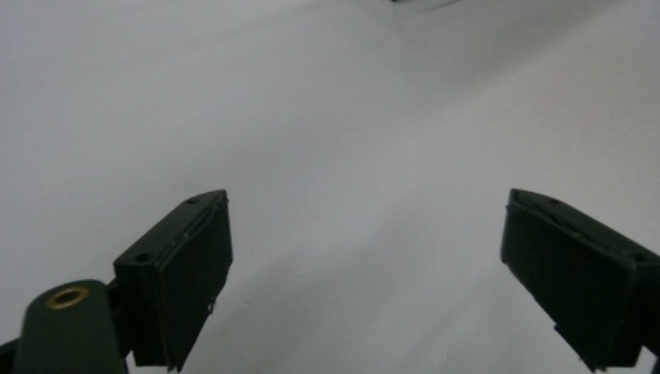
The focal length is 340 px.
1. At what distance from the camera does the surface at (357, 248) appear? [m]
0.140 m from the camera.
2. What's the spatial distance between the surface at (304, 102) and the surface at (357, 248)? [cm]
Somewhere around 9.2 cm.
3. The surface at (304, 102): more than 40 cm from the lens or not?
No.
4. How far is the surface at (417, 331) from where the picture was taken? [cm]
Its depth is about 12.2 cm.
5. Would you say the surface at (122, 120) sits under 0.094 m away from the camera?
No.
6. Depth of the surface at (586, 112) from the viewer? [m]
0.202 m, roughly.
